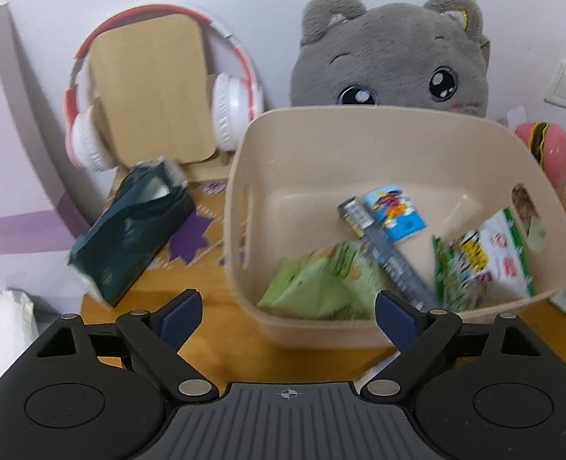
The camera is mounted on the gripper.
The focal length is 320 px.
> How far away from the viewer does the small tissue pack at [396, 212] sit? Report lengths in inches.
It's roughly 13 in from the lens.
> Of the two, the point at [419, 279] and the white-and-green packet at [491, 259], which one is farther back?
That would be the point at [419, 279].
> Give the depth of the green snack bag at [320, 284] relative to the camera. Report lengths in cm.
Close to 23 cm.
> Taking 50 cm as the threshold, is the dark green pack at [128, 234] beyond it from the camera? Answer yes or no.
No.
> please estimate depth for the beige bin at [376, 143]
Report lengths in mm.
About 325 mm from the camera.
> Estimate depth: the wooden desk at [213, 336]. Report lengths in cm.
The wooden desk at [213, 336] sits about 30 cm away.
